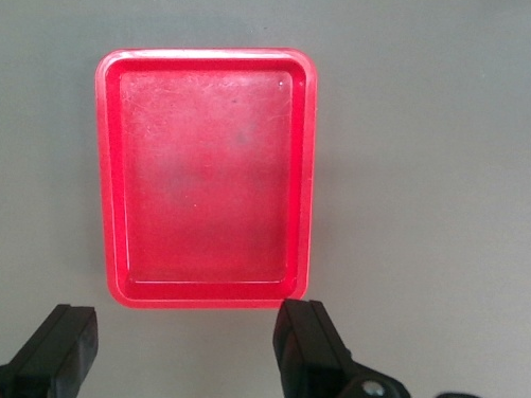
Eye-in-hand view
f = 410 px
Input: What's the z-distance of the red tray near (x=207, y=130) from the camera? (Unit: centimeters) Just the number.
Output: 52.7
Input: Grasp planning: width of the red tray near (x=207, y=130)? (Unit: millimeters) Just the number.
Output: 264
